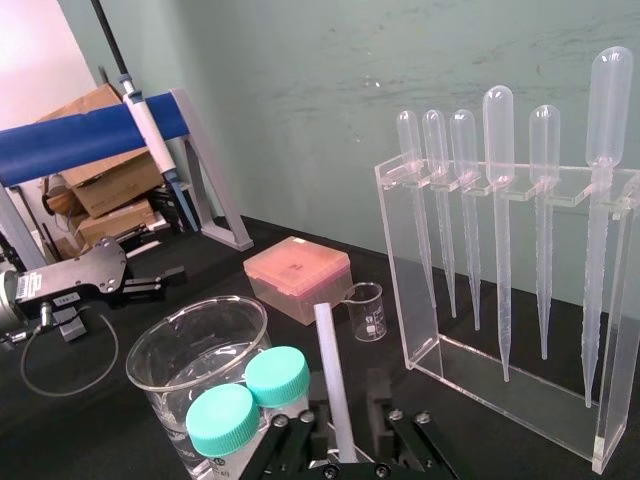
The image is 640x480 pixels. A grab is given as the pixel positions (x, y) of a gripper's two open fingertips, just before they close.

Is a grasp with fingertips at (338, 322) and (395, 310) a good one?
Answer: Yes

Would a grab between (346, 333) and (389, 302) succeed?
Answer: Yes

